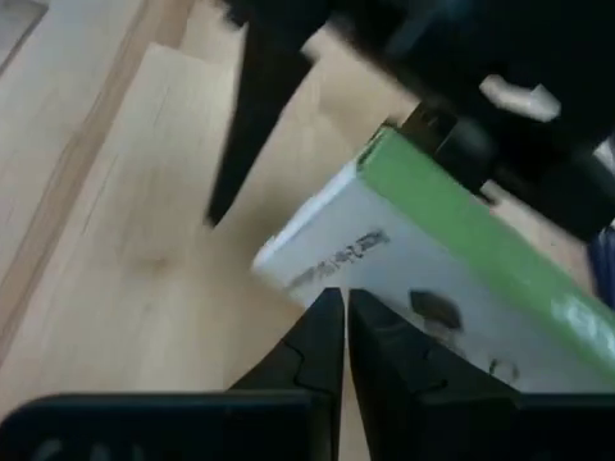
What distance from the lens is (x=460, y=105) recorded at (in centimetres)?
12.1

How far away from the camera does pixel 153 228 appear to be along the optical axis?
6.22 inches

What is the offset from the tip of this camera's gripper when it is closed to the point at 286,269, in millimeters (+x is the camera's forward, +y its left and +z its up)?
(6, 16, 9)

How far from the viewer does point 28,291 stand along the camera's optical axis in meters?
0.133

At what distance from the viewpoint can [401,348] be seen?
0.233ft

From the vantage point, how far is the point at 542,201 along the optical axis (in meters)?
0.138

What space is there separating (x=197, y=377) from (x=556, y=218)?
133mm

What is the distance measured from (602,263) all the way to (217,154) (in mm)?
217

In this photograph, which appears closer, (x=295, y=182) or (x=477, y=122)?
(x=477, y=122)

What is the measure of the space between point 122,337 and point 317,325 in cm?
8.6

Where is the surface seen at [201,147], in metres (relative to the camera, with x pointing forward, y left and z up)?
(0.184, 0.047, 0.036)

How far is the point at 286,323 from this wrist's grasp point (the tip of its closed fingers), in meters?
0.055

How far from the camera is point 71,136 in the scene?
0.164 metres

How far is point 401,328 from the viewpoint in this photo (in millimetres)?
80

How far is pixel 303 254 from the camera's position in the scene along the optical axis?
110 mm

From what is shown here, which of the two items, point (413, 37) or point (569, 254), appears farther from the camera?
point (569, 254)

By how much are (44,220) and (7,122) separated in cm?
4.6

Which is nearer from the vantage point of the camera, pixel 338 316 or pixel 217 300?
pixel 338 316

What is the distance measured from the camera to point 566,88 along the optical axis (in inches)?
2.91

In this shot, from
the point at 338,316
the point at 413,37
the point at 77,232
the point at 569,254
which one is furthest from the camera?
the point at 569,254

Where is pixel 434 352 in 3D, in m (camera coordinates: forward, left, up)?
(0.069, -0.021, -0.021)

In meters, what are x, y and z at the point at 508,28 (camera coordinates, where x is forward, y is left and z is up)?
(0.070, -0.034, 0.034)

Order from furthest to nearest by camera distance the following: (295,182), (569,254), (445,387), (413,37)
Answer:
(569,254) > (295,182) > (413,37) > (445,387)

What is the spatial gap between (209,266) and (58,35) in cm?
12.9

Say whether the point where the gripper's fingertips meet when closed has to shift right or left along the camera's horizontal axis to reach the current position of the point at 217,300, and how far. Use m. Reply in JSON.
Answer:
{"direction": "left", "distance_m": 0.044}

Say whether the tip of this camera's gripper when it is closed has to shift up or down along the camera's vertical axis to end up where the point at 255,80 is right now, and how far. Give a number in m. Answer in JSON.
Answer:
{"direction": "up", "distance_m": 0.064}
